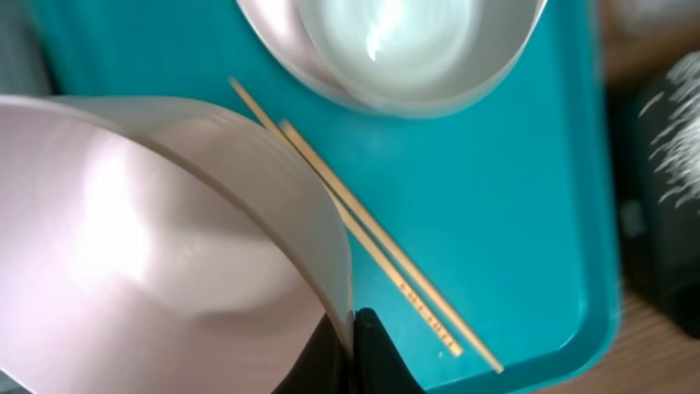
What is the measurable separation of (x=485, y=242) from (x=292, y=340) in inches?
6.75

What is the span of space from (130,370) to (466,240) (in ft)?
0.671

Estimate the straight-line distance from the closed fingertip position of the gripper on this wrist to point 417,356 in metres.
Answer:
0.195

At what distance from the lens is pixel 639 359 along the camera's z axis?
0.286m

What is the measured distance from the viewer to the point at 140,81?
21.1 cm

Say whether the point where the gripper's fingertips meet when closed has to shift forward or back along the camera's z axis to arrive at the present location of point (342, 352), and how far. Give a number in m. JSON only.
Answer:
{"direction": "back", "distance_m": 0.024}

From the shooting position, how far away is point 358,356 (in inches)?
2.78

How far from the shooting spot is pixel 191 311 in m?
0.134

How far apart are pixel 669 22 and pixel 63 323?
35.4cm

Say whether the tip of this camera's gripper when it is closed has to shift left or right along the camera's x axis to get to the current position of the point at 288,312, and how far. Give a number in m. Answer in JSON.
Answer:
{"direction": "left", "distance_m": 0.022}

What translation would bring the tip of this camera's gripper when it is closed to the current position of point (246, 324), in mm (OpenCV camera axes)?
(-38, 13, 37)

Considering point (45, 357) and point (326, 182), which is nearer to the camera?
point (45, 357)

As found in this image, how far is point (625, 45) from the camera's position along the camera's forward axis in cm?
23.1

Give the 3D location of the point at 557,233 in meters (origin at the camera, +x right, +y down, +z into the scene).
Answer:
(0.148, 0.026, 0.254)

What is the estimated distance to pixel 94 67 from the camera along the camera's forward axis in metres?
0.204

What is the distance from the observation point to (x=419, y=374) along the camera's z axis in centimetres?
26.8

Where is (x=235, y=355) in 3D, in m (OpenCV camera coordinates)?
(-0.042, 0.057, 0.129)

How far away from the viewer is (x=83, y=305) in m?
0.116

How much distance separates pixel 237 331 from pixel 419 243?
0.480ft

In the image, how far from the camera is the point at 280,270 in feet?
0.419

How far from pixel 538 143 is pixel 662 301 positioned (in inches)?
5.29

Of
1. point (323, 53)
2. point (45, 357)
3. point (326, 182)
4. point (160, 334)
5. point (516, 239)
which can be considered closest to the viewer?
point (45, 357)

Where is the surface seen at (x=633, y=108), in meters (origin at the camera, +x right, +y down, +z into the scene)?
(0.170, -0.054, 0.211)

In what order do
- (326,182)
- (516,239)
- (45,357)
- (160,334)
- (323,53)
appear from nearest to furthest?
(45,357) → (160,334) → (323,53) → (326,182) → (516,239)

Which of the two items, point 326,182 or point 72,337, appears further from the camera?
point 326,182

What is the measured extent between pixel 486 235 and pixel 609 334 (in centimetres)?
12.1
